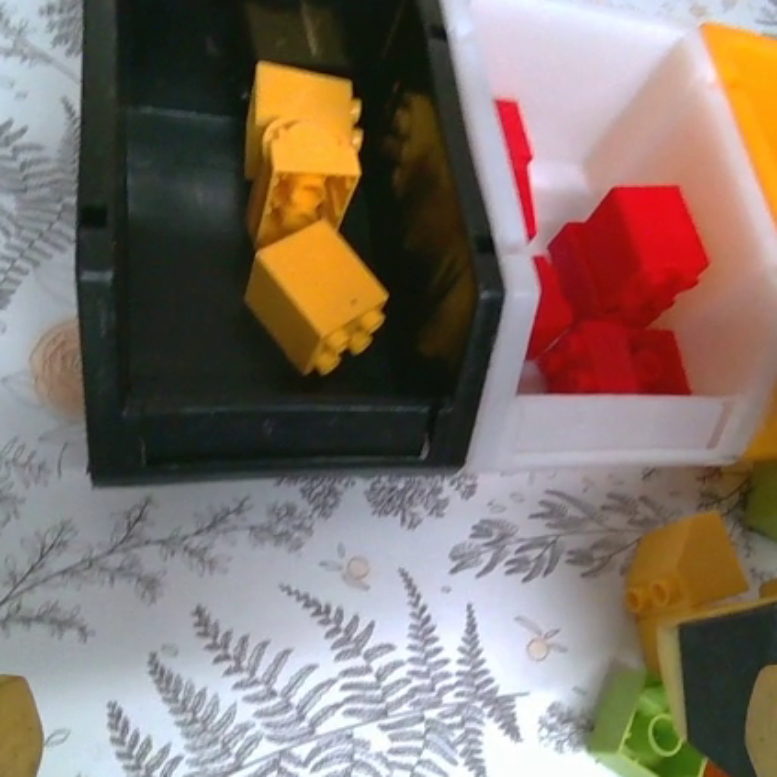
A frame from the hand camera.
Ignoring the half of the frame that the part of the white bin at pixel [612, 432] is in, which half remains to look at, right or left? Answer: left
Would the NumPy slice img[:, img.shape[1] // 2:] include the part of the black bin at pixel [171, 331]? Answer: no
